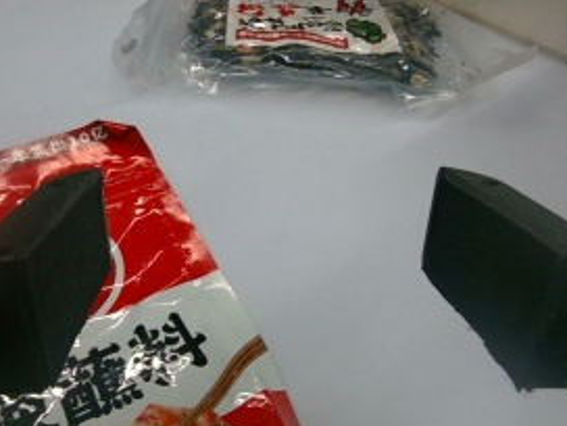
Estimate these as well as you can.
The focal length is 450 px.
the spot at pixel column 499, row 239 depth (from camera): 8.8 cm
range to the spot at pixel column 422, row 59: 32.1 cm
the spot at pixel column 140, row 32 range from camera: 32.6 cm
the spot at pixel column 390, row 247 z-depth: 22.5 cm
